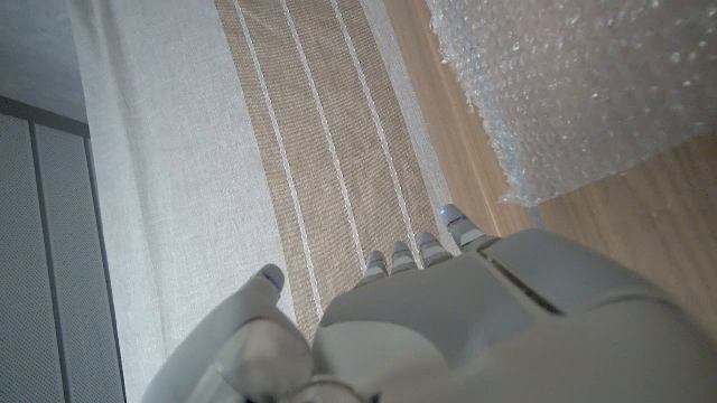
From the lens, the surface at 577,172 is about 16 centimeters away.
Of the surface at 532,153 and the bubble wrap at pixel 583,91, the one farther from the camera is the surface at 532,153.
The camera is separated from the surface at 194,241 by 57 centimeters.
